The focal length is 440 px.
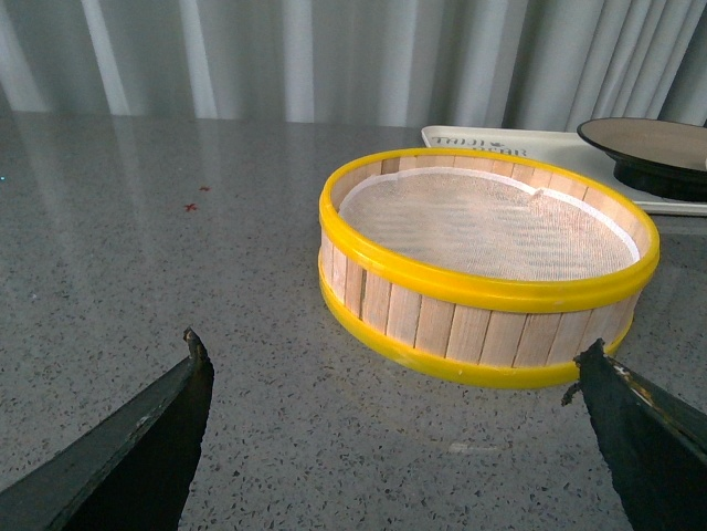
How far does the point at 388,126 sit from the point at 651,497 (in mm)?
717

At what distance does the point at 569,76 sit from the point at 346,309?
23.66 inches

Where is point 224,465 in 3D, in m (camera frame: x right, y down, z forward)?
(-0.056, 0.085, 0.193)

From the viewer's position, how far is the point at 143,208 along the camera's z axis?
0.419 metres

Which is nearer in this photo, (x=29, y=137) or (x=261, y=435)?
(x=261, y=435)

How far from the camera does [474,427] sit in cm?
21.7

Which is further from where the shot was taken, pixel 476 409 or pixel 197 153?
pixel 197 153

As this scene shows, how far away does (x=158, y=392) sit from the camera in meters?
0.081

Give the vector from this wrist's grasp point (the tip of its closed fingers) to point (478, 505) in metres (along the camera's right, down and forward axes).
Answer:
(0.044, 0.076, 0.081)

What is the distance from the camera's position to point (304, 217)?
1.365 ft

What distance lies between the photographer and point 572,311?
0.708ft

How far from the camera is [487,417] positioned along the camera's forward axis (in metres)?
0.222

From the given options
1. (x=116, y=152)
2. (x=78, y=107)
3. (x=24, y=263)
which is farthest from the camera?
(x=78, y=107)

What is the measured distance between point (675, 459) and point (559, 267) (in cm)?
24.2

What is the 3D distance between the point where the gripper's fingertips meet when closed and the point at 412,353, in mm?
144

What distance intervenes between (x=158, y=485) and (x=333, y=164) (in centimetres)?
51.4

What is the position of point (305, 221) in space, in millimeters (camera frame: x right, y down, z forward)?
(-44, -46, 409)

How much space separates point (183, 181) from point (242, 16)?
1.065 feet

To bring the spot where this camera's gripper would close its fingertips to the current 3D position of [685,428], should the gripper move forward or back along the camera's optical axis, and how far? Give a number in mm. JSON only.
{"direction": "back", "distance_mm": 29}

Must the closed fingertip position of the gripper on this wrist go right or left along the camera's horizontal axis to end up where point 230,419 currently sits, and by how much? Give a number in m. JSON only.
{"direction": "left", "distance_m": 0.069}

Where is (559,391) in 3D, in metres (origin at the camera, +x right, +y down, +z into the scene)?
(0.113, 0.065, 0.241)

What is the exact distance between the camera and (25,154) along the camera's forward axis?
54.8cm

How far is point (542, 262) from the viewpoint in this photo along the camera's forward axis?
302 millimetres

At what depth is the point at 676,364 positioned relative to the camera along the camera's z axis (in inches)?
10.39

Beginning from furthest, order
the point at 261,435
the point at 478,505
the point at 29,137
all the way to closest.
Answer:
the point at 29,137
the point at 261,435
the point at 478,505

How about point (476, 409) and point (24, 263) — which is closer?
point (476, 409)

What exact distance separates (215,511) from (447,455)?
10.3cm
